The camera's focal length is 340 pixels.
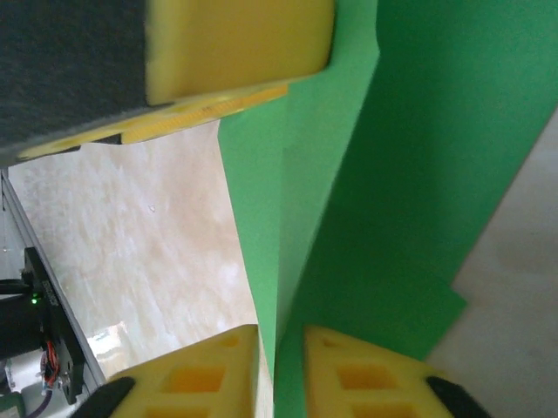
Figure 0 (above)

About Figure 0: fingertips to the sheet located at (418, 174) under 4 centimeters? no
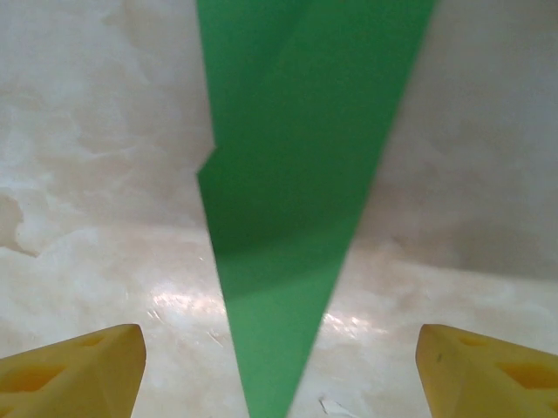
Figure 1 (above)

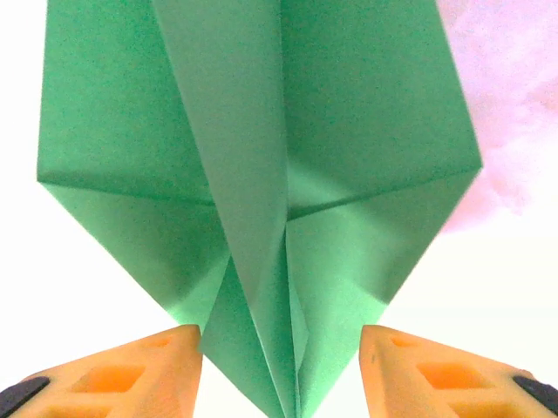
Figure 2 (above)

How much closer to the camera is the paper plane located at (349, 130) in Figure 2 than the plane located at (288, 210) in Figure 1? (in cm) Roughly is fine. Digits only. 4
